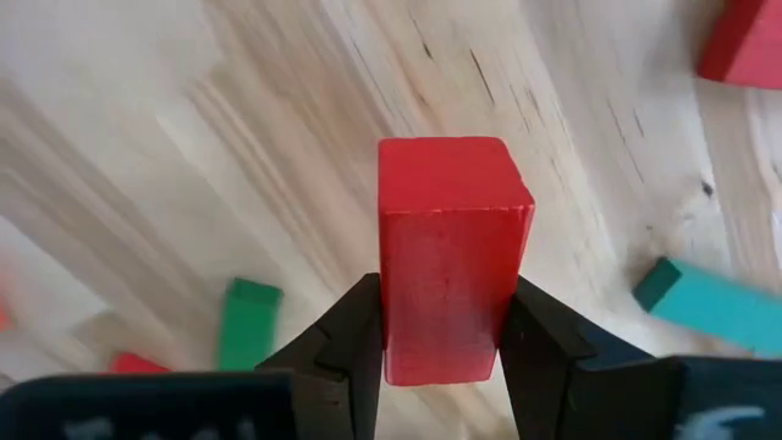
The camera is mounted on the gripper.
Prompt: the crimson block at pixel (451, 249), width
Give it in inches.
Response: 1 in.

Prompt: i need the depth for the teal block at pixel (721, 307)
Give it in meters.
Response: 0.18 m.

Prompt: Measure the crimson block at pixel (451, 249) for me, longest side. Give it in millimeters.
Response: 62 mm.

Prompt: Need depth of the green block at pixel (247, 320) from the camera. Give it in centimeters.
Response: 19 cm.

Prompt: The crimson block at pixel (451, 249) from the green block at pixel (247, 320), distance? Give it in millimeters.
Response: 143 mm.

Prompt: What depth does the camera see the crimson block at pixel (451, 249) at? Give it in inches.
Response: 3 in.

